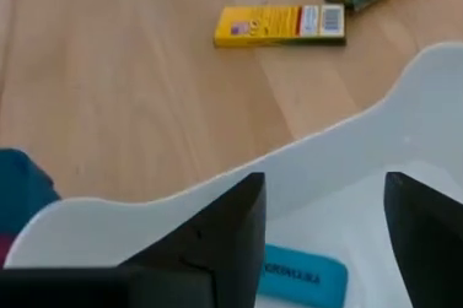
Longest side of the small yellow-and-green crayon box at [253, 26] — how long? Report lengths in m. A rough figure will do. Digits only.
0.10
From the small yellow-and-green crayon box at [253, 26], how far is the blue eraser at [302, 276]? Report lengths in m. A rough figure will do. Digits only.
0.19
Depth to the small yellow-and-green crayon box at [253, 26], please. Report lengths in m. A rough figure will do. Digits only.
0.30
